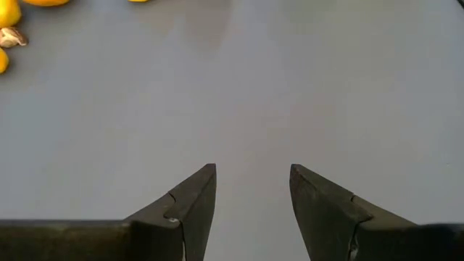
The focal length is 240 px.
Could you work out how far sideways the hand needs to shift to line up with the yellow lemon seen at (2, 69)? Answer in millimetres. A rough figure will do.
left 335 mm
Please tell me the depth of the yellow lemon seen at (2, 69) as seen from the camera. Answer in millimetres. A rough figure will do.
325 mm
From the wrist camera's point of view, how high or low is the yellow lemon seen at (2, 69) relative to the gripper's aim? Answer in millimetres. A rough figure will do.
up 27 mm
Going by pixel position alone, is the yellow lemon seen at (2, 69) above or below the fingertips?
above
